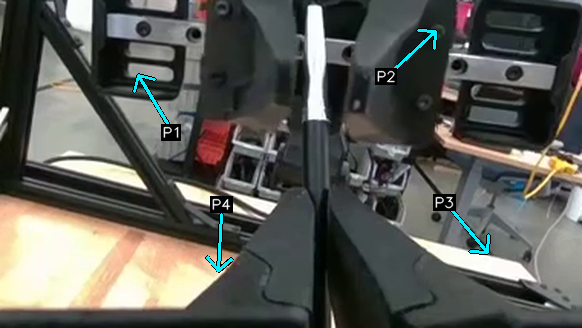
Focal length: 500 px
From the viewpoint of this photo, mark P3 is 119 in away.
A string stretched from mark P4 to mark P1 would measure 15 in.
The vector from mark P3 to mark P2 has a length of 123 in.
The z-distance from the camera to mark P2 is 7 in.
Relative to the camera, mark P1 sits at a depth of 8 in.
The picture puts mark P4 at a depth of 22 in.
